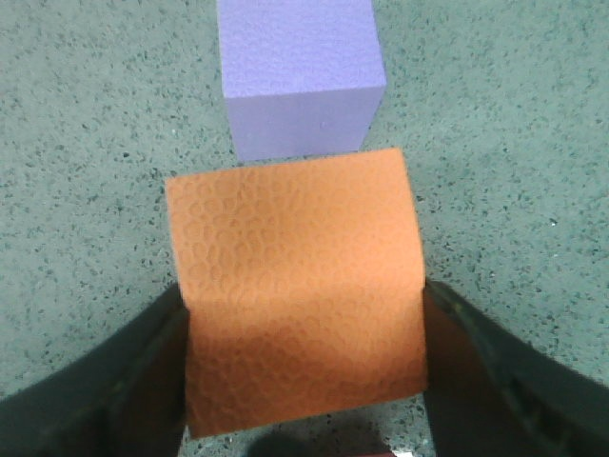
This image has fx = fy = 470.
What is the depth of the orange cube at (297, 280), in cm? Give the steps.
True size ≈ 5.7 cm
Edge pixels: (283, 163), (315, 414)
Size in the image = √((315 − 283)² + (414 − 163)²) = 253 px
Depth = focal length × true size ÷ size in the image = 470 × 5.7 ÷ 253 = 10.6 cm
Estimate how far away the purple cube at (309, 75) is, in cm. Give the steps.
True size ≈ 6.2 cm
Edge pixels: (222, 81), (384, 70)
Size in the image = √((384 − 222)² + (81 − 70)²) = 162 px
Depth = focal length × true size ÷ size in the image = 470 × 6.2 ÷ 162 = 18.0 cm
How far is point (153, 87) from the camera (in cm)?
24.0
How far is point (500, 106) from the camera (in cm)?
25.0
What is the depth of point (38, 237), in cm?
21.2
